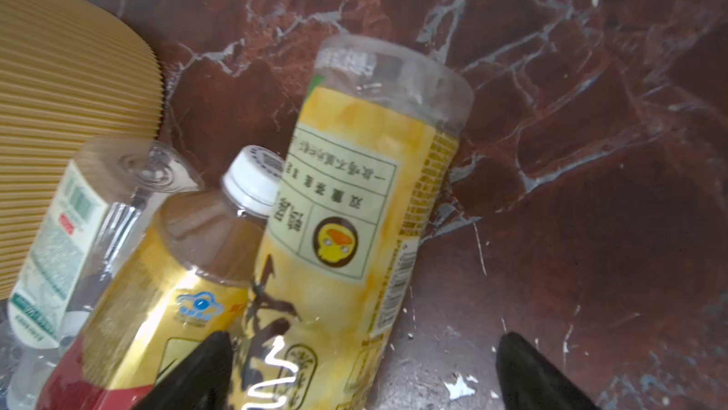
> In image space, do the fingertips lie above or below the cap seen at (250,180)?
below
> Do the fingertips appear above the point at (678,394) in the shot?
yes
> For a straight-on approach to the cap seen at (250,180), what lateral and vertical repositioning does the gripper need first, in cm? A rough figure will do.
5 cm to the left and 2 cm up
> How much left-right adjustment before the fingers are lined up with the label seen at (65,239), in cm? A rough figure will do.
16 cm to the left
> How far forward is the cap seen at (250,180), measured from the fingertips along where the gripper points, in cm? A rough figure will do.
roughly 6 cm
